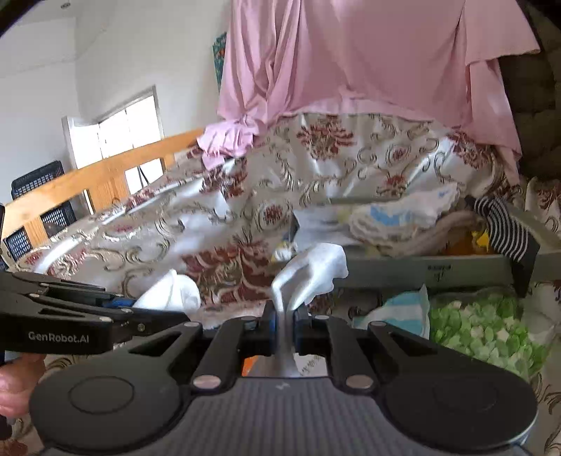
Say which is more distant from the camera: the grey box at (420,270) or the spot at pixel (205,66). It would be the spot at pixel (205,66).
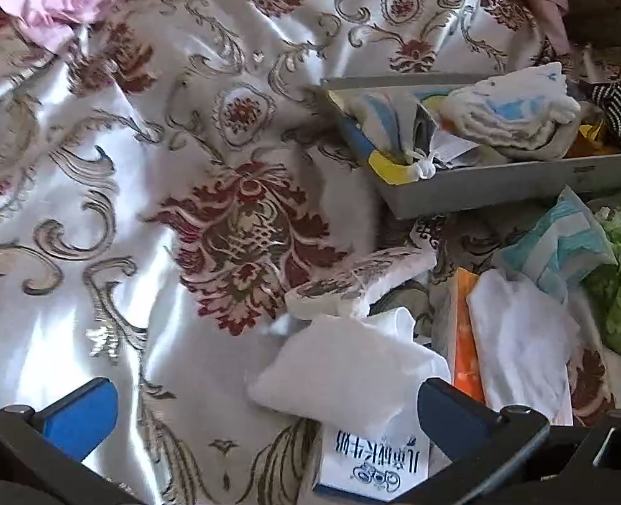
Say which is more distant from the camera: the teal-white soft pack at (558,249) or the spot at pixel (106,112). It would be the spot at pixel (106,112).
